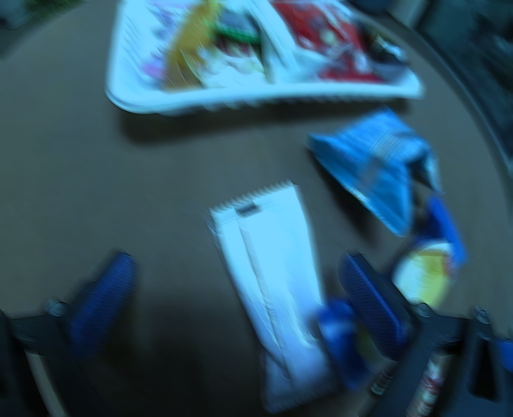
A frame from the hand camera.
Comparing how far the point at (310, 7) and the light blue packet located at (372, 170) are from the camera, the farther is the point at (310, 7).
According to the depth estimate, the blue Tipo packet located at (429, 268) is 0.13 m from the camera.
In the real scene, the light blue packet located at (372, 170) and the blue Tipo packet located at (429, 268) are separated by 0.08 m, point to point.
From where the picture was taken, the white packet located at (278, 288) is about 0.13 m away.
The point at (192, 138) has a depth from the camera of 0.17 m.
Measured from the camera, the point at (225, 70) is 0.18 m away.
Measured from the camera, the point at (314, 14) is 0.19 m away.
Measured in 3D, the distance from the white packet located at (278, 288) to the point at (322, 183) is 0.08 m.
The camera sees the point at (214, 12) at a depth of 0.16 m.
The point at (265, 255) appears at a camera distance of 0.13 m.
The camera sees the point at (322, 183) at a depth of 0.18 m.
